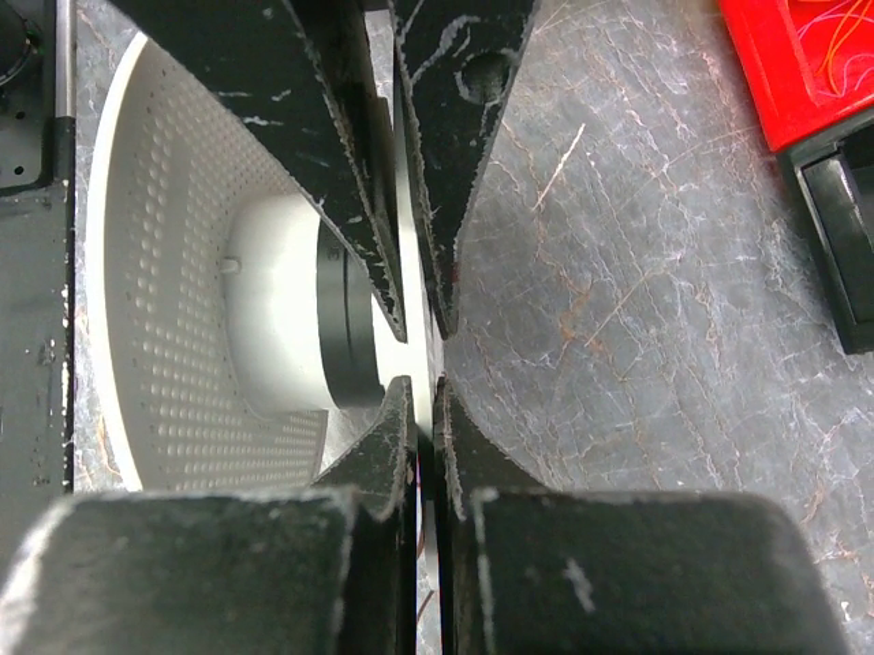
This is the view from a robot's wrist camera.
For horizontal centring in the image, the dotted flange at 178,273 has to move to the right.
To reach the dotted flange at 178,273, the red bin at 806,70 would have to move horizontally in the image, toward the left.
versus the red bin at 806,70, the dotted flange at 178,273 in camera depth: closer
